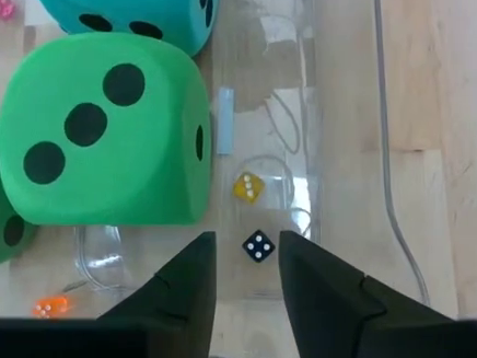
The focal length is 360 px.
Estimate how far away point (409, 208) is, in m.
0.198
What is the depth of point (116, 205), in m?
0.130
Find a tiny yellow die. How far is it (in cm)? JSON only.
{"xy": [249, 185], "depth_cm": 20.9}
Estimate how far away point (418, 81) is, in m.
0.208
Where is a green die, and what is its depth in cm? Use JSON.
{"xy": [106, 134], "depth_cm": 13.4}
